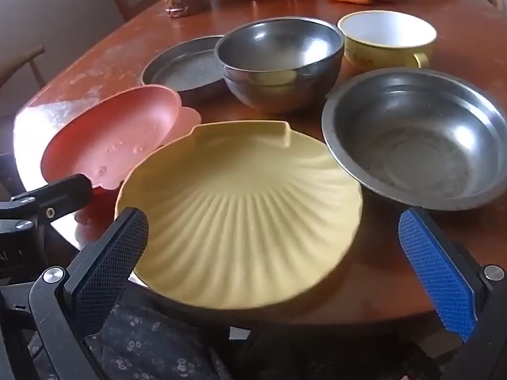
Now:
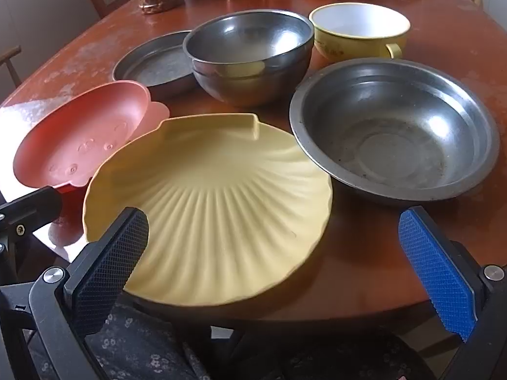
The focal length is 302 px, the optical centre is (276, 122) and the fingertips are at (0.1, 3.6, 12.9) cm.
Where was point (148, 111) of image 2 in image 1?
[179, 116]
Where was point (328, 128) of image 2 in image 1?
[358, 137]
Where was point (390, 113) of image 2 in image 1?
[417, 123]
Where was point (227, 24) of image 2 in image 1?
[257, 30]
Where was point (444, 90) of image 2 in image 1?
[470, 100]
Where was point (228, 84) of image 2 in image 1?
[260, 91]
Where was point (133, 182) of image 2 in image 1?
[164, 187]
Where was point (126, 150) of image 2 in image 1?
[158, 155]
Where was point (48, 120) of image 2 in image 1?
[76, 122]
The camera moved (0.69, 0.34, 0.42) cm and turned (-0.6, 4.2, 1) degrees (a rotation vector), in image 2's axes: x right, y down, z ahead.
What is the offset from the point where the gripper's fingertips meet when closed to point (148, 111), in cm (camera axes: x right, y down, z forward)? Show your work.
Match in image 1: (179, 116)
Lens distortion: small
With the camera's turn undone = (179, 116) rotated by (0.6, -4.2, -1) degrees = (154, 115)
Disparity in x = 154 − 148 = 6 px, too small to triangulate
Depth by eye ≈ 23.3 cm
Right of the camera ≈ -10.5 cm
Down from the camera ≈ -0.8 cm
From the fingertips = (right, down, depth) − fingertips = (-10.5, -0.8, 23.3) − (0.1, 3.6, 12.9) = (-10.6, -4.4, 10.4) cm
Between the fingers? no
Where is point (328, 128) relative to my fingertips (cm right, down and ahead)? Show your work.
Match in image 1: (358, 137)
Lens distortion: small
With the camera's turn undone = (358, 137) rotated by (0.6, -4.2, -1) degrees = (335, 132)
Disparity in x = 335 − 328 = 7 px, too small to triangulate
Depth by eye ≈ 22.3 cm
Right of the camera = (x − centre x) × depth / focal length = (328 − 276) × 22.3 / 302 = 3.8 cm
Down from the camera = (y − centre y) × depth / focal length = (128 − 122) × 22.3 / 302 = 0.4 cm
From the fingertips = (right, down, depth) − fingertips = (3.8, 0.4, 22.3) − (0.1, 3.6, 12.9) = (3.7, -3.2, 9.4) cm
Between the fingers? no
